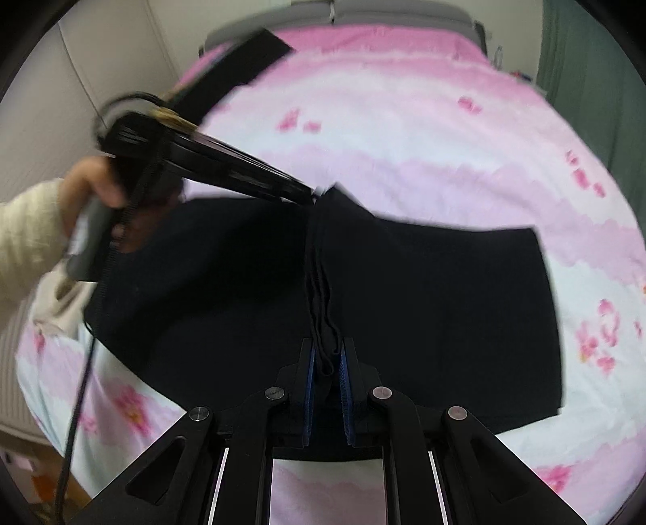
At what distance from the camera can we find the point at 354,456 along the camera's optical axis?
168 millimetres

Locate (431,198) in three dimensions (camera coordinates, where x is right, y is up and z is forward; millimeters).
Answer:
(125, 96, 272)

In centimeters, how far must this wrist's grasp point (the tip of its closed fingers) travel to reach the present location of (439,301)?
11.7

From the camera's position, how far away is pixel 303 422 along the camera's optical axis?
0.066 meters

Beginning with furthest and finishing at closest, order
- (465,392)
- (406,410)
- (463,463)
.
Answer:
(465,392) → (406,410) → (463,463)

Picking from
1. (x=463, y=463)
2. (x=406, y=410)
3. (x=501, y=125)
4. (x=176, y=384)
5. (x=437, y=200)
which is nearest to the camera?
(x=463, y=463)

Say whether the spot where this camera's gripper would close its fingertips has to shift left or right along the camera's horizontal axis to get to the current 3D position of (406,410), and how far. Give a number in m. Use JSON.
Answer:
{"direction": "right", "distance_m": 0.022}

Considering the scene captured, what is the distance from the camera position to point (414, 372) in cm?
16.9

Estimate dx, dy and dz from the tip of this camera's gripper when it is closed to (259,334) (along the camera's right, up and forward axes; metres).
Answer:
(-0.063, -0.015, 0.086)

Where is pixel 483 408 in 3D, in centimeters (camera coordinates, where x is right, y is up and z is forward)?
(13.0, -10.9, 15.5)

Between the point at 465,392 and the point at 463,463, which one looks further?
the point at 465,392

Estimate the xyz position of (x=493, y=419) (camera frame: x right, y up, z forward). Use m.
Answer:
(0.141, -0.121, 0.150)

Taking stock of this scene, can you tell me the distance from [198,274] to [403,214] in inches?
9.76

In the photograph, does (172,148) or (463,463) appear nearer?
(463,463)

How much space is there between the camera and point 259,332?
0.216 metres

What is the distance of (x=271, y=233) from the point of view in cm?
26.5

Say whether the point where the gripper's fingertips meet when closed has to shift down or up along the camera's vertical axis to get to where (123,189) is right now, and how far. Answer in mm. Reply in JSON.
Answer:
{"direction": "up", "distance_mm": 83}

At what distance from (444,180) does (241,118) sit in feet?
1.367

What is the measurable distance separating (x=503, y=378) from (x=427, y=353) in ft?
0.263

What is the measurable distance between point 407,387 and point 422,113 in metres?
0.427

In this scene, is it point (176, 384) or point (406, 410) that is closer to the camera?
point (406, 410)

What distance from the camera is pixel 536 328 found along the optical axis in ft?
0.557

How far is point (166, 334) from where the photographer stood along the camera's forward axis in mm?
234

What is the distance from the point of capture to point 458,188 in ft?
0.888

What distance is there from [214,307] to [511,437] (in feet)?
1.059

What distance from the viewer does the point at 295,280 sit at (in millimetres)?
236

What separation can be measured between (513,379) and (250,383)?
233mm
